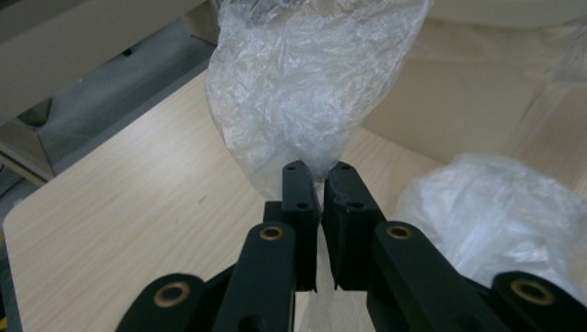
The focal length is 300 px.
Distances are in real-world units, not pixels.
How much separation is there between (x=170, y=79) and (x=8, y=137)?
807mm

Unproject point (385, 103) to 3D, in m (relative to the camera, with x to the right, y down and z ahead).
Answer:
(0.080, -0.055, 0.262)

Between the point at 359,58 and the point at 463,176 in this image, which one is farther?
the point at 463,176

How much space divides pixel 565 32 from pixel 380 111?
138 millimetres

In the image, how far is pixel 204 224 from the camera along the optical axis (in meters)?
0.288

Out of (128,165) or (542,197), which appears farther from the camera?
(128,165)

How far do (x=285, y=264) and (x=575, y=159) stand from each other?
294 millimetres

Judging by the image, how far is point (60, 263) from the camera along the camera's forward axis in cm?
29.9

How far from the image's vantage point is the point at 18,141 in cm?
146.2

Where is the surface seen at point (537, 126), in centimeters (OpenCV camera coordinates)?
(22.0, -3.6, 26.9)

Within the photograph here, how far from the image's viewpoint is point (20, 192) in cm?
146.1

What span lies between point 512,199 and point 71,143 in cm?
195.2

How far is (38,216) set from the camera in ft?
1.148

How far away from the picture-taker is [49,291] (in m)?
0.282

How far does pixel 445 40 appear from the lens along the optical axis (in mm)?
179

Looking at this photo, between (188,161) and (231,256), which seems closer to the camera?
(231,256)

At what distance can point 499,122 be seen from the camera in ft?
0.681
